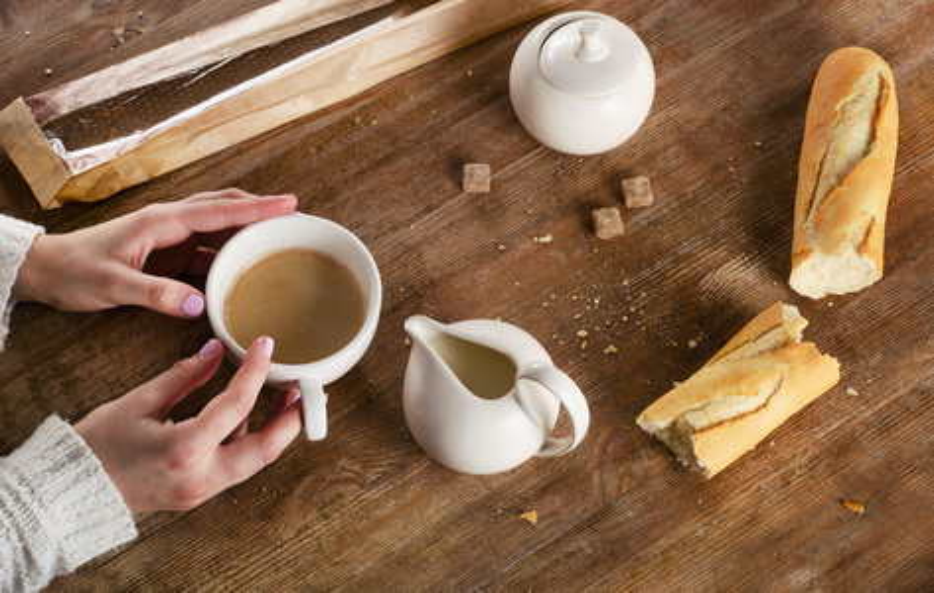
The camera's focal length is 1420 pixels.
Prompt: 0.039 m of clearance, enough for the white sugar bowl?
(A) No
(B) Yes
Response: A

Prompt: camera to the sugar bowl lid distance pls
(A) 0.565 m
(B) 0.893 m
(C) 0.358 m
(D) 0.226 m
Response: B

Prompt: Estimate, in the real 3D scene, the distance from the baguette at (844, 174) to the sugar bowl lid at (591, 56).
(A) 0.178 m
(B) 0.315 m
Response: A

